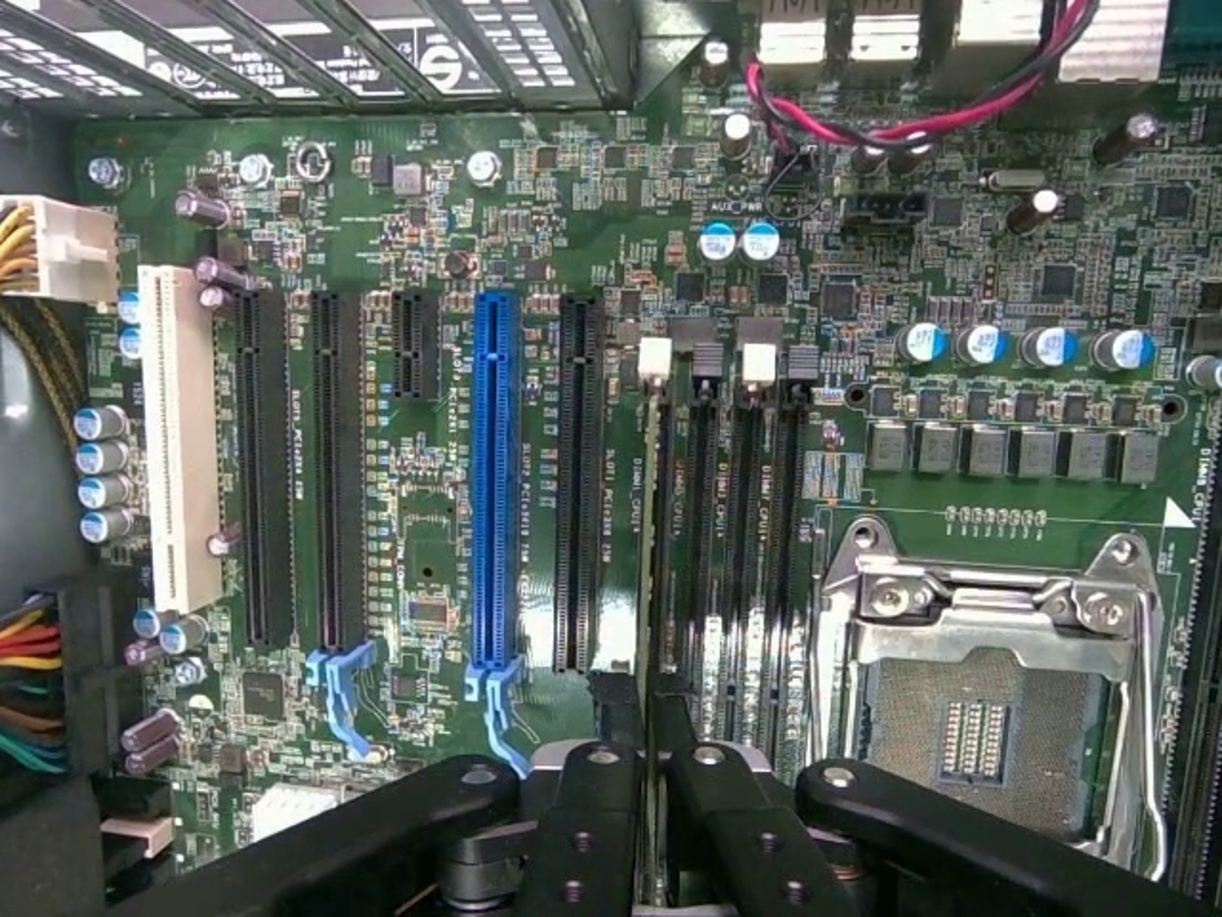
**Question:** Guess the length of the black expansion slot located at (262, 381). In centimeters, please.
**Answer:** 9.1cm

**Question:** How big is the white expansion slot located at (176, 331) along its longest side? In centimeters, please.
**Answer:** 8.6cm

